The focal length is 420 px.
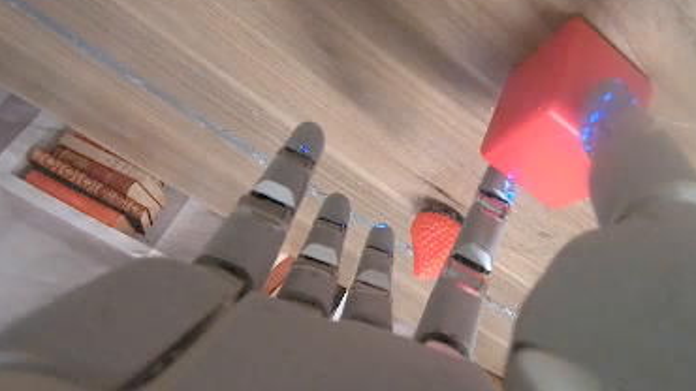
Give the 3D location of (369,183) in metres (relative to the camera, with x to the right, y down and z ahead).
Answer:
(0.018, -0.008, 0.318)

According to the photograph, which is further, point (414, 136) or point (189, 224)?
point (189, 224)

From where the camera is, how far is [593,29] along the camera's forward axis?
5.39 inches

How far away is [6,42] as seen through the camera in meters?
0.438

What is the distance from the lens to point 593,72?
124mm

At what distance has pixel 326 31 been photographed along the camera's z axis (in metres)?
0.211

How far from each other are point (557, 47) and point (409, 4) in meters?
0.065

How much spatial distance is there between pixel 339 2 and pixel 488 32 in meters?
0.067

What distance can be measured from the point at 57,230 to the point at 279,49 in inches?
17.73

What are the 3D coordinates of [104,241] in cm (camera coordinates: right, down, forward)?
(-28.5, 5.4, 56.8)

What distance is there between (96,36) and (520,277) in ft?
1.154

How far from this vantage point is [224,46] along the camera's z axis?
0.876ft

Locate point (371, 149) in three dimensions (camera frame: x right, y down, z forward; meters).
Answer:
(0.017, -0.027, 0.277)

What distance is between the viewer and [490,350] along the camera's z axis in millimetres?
535

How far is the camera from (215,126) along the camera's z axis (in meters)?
0.370

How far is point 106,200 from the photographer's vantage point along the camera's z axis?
0.581 meters

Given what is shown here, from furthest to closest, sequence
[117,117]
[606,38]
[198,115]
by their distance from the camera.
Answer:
[117,117]
[198,115]
[606,38]

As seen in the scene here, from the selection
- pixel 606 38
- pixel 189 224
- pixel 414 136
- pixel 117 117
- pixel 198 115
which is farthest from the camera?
pixel 189 224

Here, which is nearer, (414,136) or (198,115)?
(414,136)

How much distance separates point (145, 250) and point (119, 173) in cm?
9.8

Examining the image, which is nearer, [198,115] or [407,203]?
[407,203]

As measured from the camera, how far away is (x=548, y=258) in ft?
0.910

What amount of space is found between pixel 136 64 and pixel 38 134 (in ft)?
1.054
